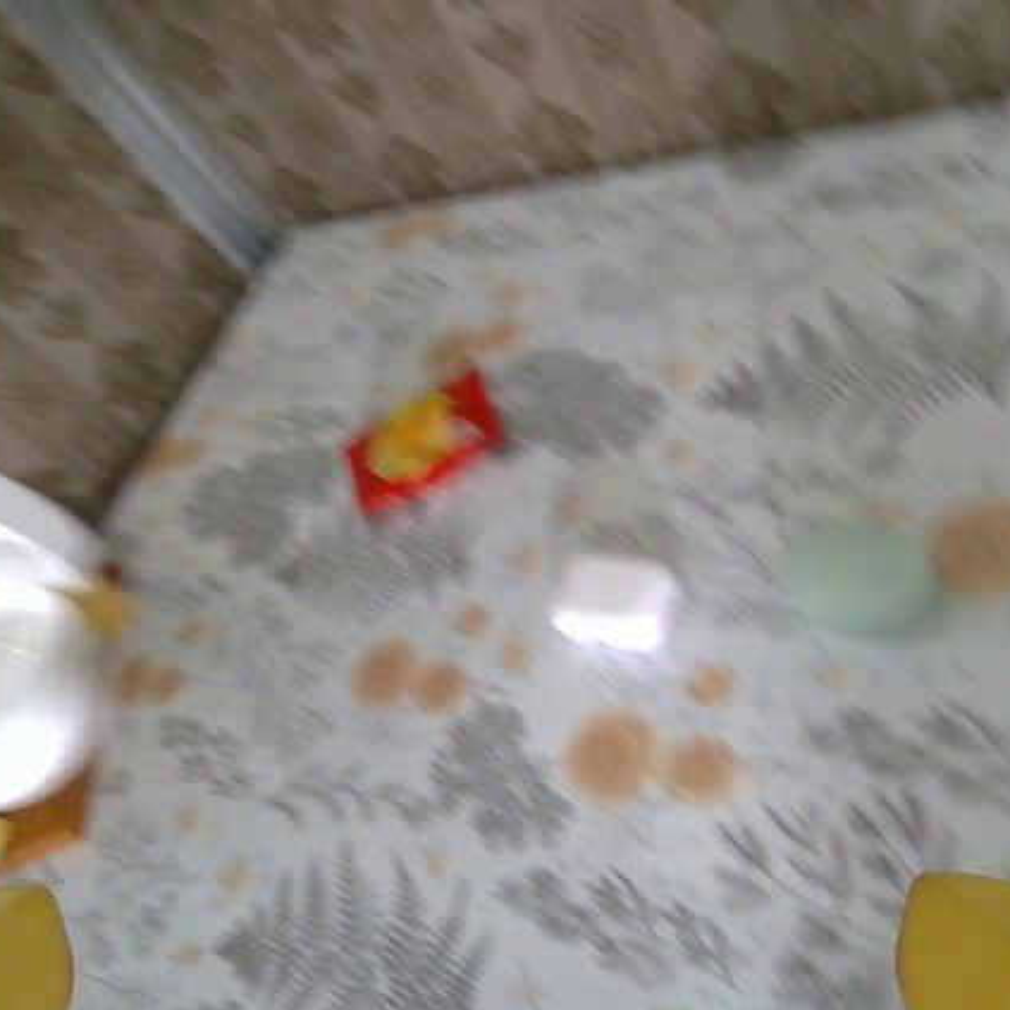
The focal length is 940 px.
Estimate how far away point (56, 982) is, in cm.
9.2
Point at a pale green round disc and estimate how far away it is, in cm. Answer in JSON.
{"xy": [865, 579], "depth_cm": 36.2}
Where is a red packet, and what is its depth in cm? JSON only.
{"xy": [426, 442], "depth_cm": 56.1}
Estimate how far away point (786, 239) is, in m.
0.516
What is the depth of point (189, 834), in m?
0.517
